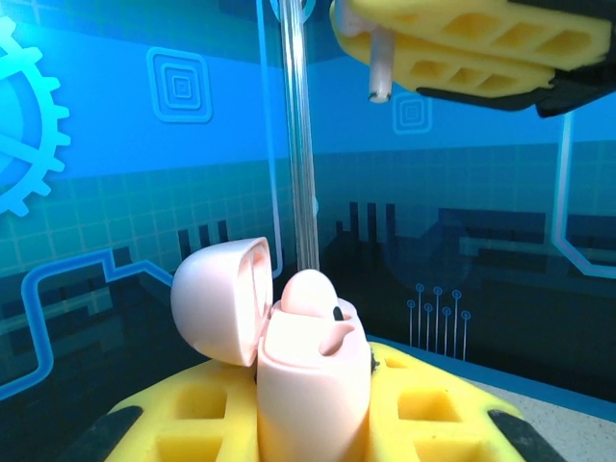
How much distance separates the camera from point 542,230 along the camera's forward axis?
605 mm

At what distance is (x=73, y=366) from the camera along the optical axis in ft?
1.722

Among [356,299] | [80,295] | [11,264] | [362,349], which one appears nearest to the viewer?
[362,349]

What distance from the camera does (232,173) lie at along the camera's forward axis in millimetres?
731

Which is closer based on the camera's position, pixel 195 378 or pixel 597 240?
pixel 195 378

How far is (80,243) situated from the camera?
20.62 inches

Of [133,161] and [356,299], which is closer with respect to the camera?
[133,161]

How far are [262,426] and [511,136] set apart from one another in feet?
2.187

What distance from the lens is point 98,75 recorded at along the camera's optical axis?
52.7 centimetres

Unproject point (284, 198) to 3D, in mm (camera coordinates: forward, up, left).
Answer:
(849, 72, 53)

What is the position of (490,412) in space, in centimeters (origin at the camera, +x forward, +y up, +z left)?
(6.1, -3.0, -3.0)

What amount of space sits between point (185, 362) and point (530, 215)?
2.124 ft

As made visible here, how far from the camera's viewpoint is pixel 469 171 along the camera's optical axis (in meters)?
0.656

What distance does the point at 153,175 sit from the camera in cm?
60.3

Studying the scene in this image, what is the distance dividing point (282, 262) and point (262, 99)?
35.7 centimetres

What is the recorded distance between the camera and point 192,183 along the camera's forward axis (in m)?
0.662

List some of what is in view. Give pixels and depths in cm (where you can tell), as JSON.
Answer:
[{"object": "lid", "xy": [217, 298], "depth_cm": 6.2}, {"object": "pale earbud", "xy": [380, 65], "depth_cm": 8.7}, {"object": "rounded bud", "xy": [310, 289]}, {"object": "pink case", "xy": [312, 385], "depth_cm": 5.7}]

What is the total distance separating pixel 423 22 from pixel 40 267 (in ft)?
1.841
